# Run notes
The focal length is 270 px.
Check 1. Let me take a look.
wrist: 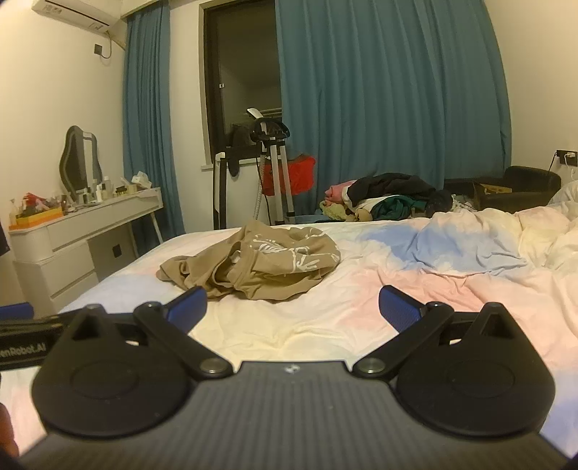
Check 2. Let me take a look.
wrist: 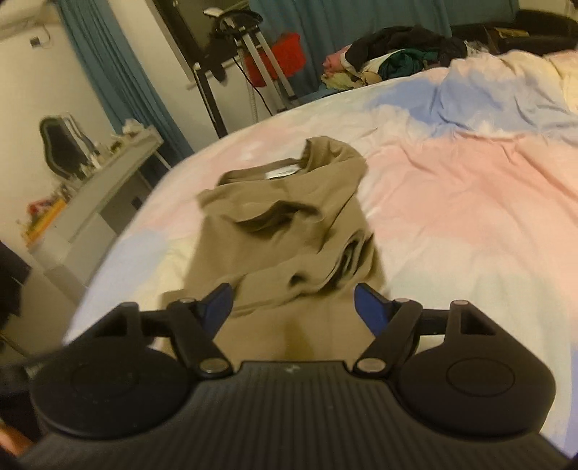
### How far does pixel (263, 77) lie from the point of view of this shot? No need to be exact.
In this image, the depth of pixel (263, 77) is roughly 3 feet.

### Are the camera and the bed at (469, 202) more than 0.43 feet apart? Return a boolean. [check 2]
True

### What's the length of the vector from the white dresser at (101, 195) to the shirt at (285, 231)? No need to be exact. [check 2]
The white dresser at (101, 195) and the shirt at (285, 231) sit about 4 feet from each other.

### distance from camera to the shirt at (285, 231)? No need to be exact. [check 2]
The shirt at (285, 231) is at a depth of 1 foot.

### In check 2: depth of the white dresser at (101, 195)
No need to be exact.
The estimated depth of the white dresser at (101, 195) from the camera is 4 feet.

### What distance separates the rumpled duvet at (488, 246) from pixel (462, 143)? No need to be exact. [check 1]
Measured point to point, the rumpled duvet at (488, 246) and pixel (462, 143) are 5 feet apart.

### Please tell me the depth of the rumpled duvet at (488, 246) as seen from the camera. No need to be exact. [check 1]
The camera sees the rumpled duvet at (488, 246) at a depth of 2 feet.

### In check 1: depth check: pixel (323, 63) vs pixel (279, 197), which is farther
Of pixel (323, 63) and pixel (279, 197), the one with the larger depth is pixel (323, 63).

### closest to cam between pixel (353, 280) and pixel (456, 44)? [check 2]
Looking at pixel (353, 280) and pixel (456, 44), the camera sits closer to pixel (353, 280).

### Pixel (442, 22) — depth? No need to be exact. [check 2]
The distance between the lens and pixel (442, 22) is 4 feet.

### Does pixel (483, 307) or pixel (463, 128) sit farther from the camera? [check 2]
Of pixel (483, 307) and pixel (463, 128), the camera is farther from pixel (463, 128).

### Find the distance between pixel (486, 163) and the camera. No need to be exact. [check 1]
Measured from the camera, pixel (486, 163) is 5 feet away.

